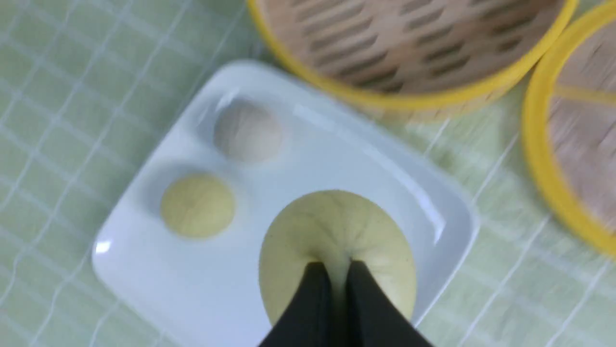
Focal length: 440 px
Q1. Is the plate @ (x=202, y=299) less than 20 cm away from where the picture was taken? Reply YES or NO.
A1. NO

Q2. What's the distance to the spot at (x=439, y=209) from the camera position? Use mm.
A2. 319 mm

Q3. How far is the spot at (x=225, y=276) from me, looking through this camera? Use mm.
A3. 358 mm

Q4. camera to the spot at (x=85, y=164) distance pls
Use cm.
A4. 39.6 cm

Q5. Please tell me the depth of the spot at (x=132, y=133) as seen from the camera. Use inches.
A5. 15.3 in

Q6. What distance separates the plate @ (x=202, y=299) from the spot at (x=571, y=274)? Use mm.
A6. 282 mm

